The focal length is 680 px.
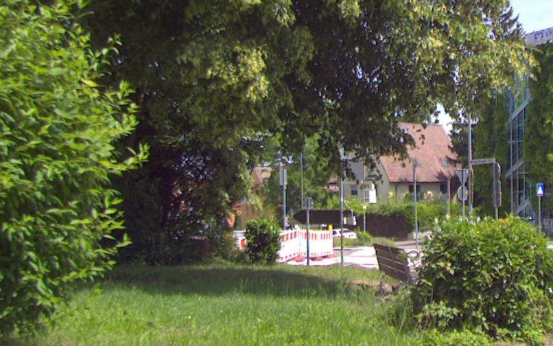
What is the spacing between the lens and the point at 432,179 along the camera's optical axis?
230 feet

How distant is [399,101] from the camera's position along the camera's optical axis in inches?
343

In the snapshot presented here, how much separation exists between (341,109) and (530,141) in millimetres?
38157

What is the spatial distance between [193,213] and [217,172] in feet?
9.10

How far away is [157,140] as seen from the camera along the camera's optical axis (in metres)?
16.4

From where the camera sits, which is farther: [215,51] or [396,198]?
[396,198]

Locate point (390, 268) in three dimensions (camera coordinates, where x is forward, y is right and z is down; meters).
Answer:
(10.35, 1.77, 1.41)

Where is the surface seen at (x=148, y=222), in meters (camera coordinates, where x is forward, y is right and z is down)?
(15.93, -2.84, 1.10)

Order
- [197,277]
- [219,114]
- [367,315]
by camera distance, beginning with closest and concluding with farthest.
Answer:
[367,315] < [219,114] < [197,277]

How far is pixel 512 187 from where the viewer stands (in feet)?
151

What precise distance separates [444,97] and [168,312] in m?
4.22

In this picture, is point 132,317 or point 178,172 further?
point 178,172

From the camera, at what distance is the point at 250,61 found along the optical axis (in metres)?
6.99

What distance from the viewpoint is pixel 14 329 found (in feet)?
18.1

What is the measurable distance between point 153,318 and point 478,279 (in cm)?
289

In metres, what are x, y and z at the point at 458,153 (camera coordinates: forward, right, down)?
(64.74, 17.76, -1.84)

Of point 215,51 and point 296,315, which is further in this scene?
point 215,51

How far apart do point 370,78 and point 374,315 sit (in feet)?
12.6

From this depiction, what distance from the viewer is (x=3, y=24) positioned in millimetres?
3968

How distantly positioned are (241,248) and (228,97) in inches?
403

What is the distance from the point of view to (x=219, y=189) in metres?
14.7

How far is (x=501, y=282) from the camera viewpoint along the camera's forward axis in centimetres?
591

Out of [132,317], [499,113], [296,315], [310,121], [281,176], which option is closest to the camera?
[132,317]
